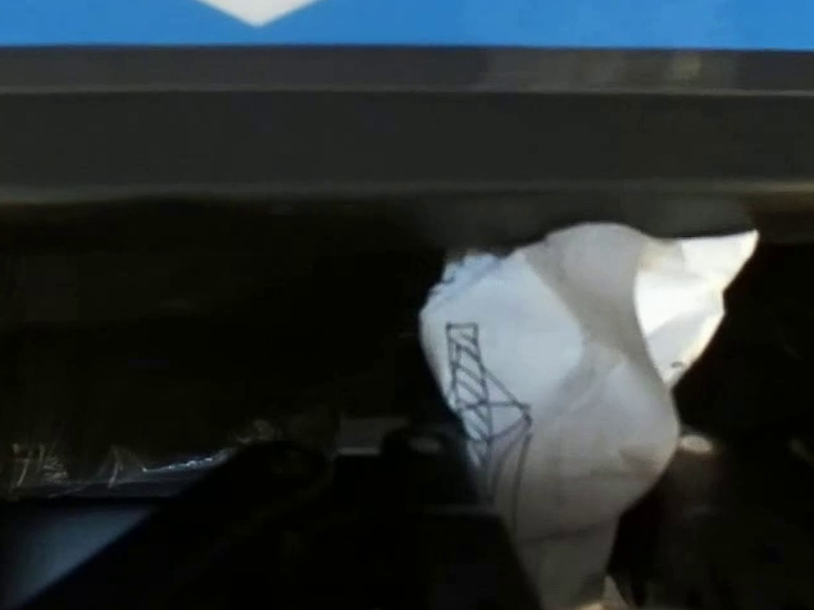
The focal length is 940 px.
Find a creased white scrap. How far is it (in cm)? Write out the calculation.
Location: (600, 370)
Edges: (419, 334), (680, 434)
Apparent span = √((680 − 419)² + (434 − 334)²) = 280 px
Real span ≈ 3.8 cm
Depth = focal length × real span ÷ apparent span = 940 × 3.8 ÷ 280 = 12.8 cm
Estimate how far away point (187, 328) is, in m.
0.52
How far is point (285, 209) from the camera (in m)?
0.13
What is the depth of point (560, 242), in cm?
13.7
